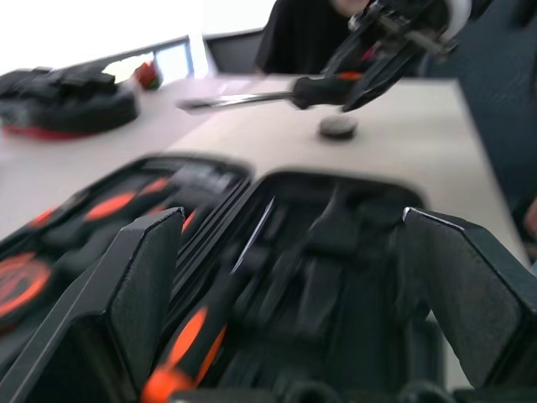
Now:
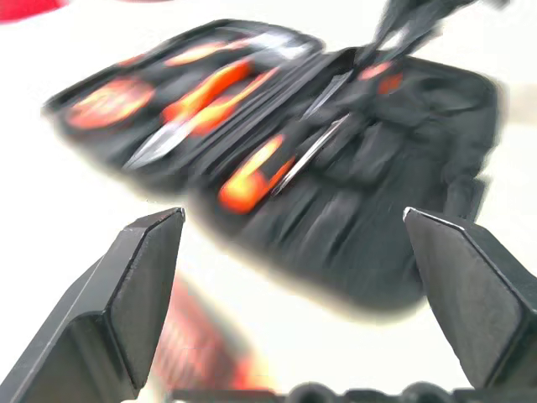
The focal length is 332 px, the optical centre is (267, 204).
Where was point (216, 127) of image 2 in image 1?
hidden
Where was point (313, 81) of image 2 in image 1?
[239, 218]
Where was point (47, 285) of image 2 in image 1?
out of view
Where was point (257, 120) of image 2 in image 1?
[180, 283]
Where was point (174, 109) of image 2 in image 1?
hidden
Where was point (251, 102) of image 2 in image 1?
hidden
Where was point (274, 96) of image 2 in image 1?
[199, 246]
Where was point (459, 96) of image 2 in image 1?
[387, 207]
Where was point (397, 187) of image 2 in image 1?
[350, 336]
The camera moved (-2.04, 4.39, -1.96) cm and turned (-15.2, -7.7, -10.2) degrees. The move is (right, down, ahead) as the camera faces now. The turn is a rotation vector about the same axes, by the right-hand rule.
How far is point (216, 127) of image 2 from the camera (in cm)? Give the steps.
Same point in image 1: hidden, so can't triangulate
Depth by eye ≈ 22.2 cm
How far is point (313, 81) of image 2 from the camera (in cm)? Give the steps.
Same point in image 1: (239, 218)
Lens distortion: small
Without the rotation = (239, 218) rotated by (15.2, 7.7, 10.2) degrees = (290, 128)
Parallax in y = 128 − 81 = 47 px
Pixels from centre = 128 − 204 = -76 px
Depth = (focal length × move down − pixels from centre × move ahead) / parallax = (332 × 4.39 − (-76) × (-1.96)) / 47 = (1457.48 − 148.96) / 47 = 1308.52 / 47 = 27.8 cm
